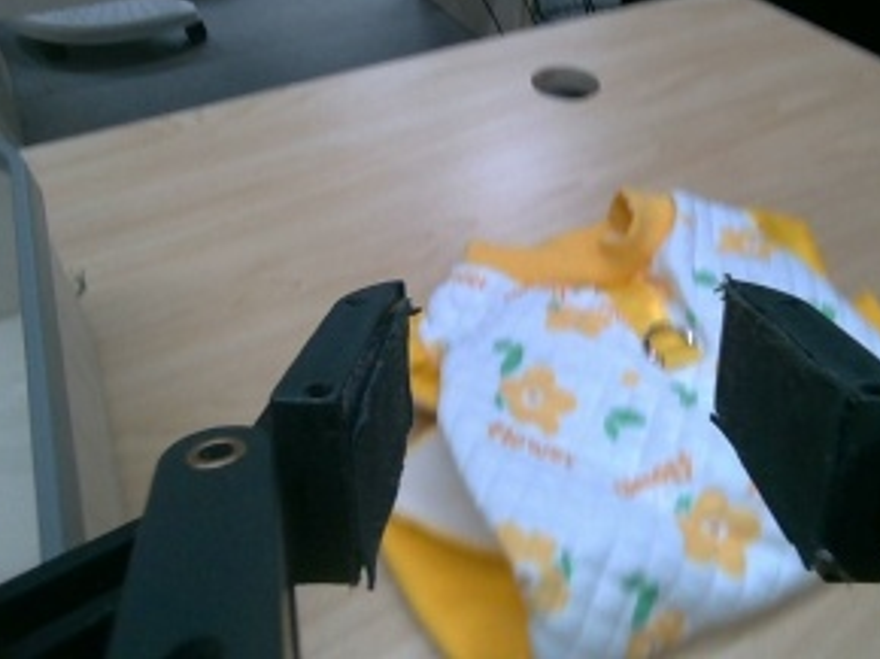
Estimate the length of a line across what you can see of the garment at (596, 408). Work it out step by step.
Real size: about 18.2 cm
Edges: (462, 264), (774, 599)
Size in pixels = sqrt((774 - 462)^2 + (599 - 264)^2) = 458 px
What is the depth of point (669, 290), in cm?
29.3
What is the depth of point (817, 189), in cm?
38.9
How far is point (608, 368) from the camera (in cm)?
25.7
